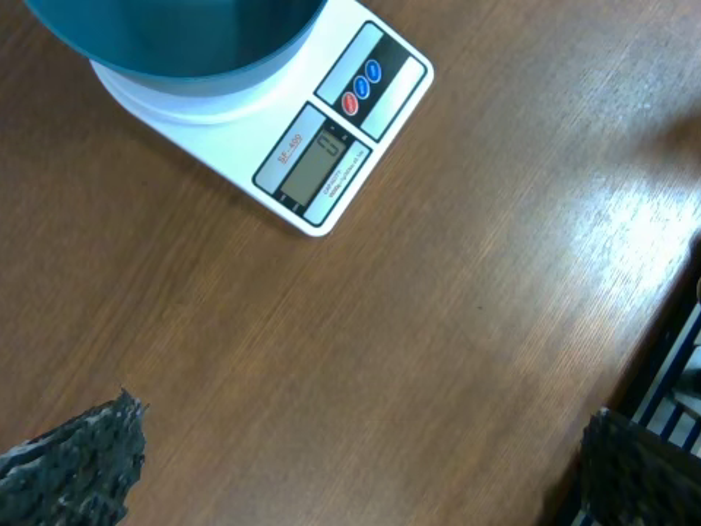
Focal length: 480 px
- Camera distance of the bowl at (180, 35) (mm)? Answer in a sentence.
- In this image, the depth of the bowl at (180, 35) is roughly 299 millimeters.
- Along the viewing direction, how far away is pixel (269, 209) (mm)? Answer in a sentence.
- The camera sees pixel (269, 209) at a depth of 338 millimeters.
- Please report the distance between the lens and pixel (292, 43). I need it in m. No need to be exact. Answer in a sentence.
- In camera coordinates, pixel (292, 43) has a depth of 0.24 meters.
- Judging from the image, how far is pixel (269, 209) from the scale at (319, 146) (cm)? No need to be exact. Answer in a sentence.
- Going straight from pixel (269, 209) to the scale at (319, 146) covers 6 centimeters.
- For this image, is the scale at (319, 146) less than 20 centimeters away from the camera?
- no
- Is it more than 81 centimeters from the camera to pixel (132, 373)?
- no
